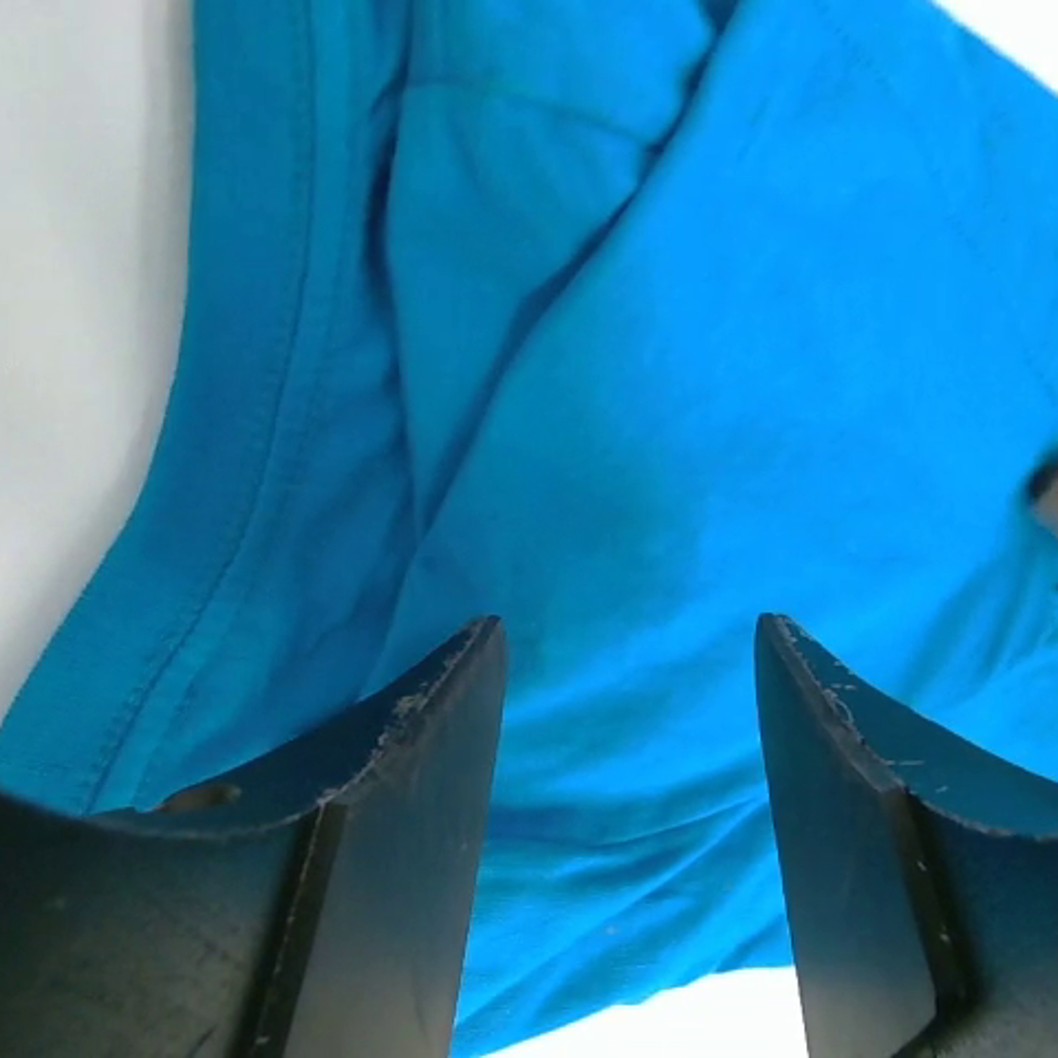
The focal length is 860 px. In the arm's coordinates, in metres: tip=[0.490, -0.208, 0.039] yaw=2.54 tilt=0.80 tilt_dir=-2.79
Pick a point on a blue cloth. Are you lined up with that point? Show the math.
Blue cloth: pixel (624, 329)
Going straight down, the gripper lands at: (594, 607)
Error right in the picture ≈ 0.007 m
Error up in the picture ≈ 0.050 m
Picture right, in the arm's axes = (cos(yaw), sin(yaw)) = (cos(2.54), sin(2.54)) = (-0.824, 0.566)
Picture up, in the arm's axes = (-sin(yaw), cos(yaw)) = (-0.566, -0.824)
Move = error right · picture right + error up · picture up = 0.007 · (-0.824, 0.566) + 0.050 · (-0.566, -0.824) = (-0.034, -0.037) m
Target = tip + move = (0.490, -0.208) + (-0.034, -0.037) = (0.456, -0.245) m
Distance to move = √((-0.034)² + (-0.037)²) = 0.050 m
Lined up (within 0.02 m)? 0.050 ≥ 0.02, so no
